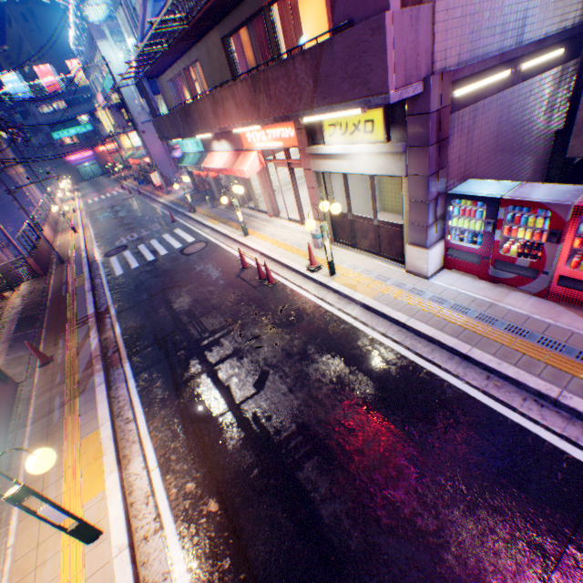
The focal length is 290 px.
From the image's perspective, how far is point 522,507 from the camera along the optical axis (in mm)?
3740

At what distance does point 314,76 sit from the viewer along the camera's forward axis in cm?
617

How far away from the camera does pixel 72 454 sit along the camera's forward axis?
19.1ft

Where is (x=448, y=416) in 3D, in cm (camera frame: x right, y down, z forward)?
(263, 210, 488)

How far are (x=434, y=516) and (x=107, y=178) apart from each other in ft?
229

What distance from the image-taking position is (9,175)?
36.5 meters

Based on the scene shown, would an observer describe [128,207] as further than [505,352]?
Yes

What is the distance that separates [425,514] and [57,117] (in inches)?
3292

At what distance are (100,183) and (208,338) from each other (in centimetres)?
5845

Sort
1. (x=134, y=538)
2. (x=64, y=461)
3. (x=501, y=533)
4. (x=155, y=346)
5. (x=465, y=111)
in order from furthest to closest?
(x=155, y=346) > (x=465, y=111) > (x=64, y=461) > (x=134, y=538) > (x=501, y=533)

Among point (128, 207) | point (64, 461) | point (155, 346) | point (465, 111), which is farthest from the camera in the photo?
point (128, 207)

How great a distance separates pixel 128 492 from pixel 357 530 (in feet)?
12.9

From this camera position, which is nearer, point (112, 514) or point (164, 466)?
point (112, 514)

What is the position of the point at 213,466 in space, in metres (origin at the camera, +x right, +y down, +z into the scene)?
(-1.38, 3.10, 5.15)

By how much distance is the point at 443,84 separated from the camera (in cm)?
551

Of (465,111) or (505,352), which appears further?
(465,111)

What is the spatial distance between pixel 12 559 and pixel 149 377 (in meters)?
3.59

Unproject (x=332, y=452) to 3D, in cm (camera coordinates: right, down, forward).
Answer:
(68, 268, 487)

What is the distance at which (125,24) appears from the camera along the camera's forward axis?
795 inches

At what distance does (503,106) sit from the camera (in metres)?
7.11

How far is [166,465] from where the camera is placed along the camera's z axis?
538 centimetres

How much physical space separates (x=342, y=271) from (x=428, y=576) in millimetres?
6789

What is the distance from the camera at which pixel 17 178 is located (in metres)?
36.2
